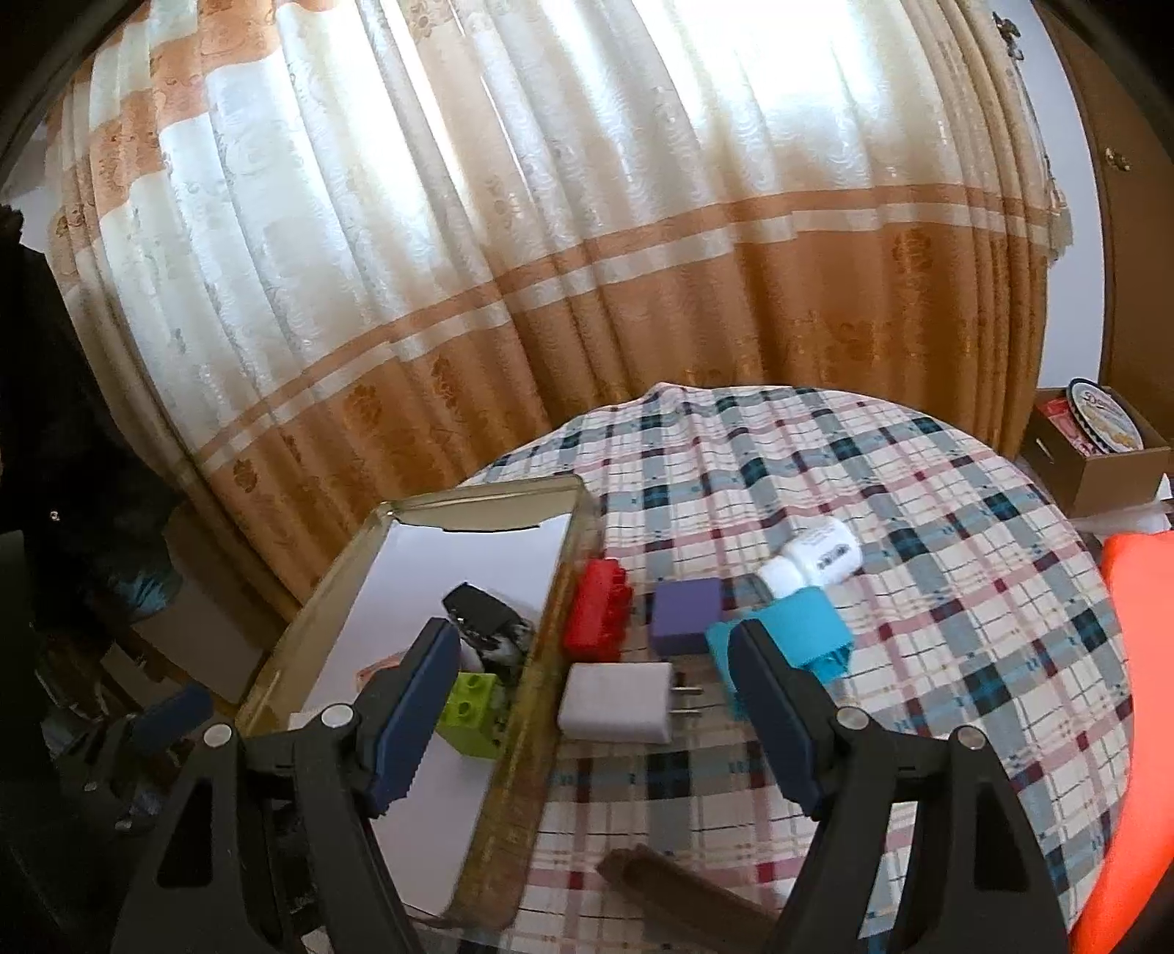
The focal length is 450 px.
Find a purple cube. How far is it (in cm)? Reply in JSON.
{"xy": [687, 607], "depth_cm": 23.6}
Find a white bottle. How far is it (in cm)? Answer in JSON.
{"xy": [825, 555], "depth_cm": 21.2}
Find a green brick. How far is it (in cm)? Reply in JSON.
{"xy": [475, 707], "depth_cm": 18.8}
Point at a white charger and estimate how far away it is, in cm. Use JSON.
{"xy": [609, 700], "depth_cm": 20.3}
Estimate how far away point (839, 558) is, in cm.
21.0
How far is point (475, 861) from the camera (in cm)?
12.5
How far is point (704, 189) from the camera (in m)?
0.425
